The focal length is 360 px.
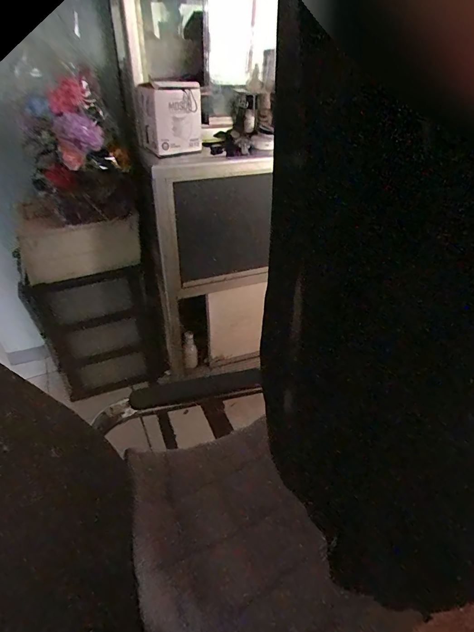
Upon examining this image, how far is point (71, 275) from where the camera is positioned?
3.463 ft

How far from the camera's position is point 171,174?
2.732 feet

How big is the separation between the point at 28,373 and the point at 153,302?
65.0 cm

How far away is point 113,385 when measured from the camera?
1.411 metres

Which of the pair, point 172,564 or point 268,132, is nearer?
point 172,564

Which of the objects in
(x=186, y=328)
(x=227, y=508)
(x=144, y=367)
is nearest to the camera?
(x=227, y=508)

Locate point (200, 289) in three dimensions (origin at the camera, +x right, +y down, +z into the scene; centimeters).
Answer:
(-10.6, -7.7, 103.4)

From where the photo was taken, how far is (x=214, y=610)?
1.715ft

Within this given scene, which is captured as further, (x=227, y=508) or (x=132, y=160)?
(x=132, y=160)

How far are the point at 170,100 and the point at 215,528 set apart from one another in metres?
0.875

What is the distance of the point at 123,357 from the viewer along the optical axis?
1.376m

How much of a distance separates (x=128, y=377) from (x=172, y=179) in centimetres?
87.9

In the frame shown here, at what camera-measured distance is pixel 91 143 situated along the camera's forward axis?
81.0cm

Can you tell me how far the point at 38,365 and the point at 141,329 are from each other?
0.525 meters

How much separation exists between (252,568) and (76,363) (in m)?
0.931

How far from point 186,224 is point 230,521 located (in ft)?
2.123

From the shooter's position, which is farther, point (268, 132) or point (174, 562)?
point (268, 132)

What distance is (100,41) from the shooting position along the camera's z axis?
0.860m

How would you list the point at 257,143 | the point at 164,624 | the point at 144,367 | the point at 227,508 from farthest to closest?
the point at 144,367 > the point at 257,143 > the point at 227,508 > the point at 164,624

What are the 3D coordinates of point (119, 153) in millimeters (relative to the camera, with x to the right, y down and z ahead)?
(-301, -415, 915)

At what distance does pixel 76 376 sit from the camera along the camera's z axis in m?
1.277

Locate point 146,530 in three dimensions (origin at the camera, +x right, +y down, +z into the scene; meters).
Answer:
(-0.138, 0.326, 0.544)

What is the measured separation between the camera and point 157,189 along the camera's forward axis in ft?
2.688
